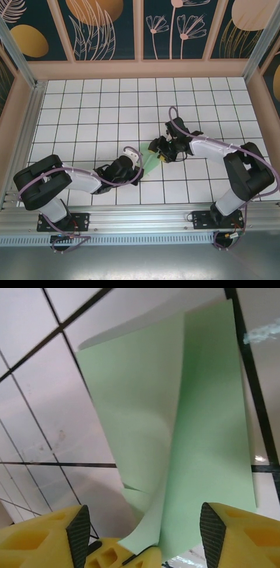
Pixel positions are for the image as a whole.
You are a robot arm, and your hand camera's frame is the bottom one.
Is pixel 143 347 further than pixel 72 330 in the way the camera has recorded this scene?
No

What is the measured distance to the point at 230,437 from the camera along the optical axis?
0.345ft

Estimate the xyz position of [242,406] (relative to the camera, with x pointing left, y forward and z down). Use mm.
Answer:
(-43, 96, -9)

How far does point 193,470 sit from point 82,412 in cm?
9.1

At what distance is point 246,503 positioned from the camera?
11.5 centimetres

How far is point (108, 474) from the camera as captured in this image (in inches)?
7.32

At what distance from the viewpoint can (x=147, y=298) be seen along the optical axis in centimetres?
10.0

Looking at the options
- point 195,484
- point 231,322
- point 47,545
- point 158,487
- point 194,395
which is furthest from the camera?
point 158,487

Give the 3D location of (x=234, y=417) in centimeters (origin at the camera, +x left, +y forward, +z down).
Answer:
(-4.1, 10.0, -0.4)

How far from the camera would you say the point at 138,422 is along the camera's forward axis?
0.453 ft

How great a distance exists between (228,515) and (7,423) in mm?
282

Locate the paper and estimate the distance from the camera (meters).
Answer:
[187,440], 0.122 meters

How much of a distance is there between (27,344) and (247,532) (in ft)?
0.607

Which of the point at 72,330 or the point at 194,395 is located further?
the point at 72,330

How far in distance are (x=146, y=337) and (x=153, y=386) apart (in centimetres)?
2.4

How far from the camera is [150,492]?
162 mm

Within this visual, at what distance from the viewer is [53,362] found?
0.164 m

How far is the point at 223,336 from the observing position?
88 millimetres
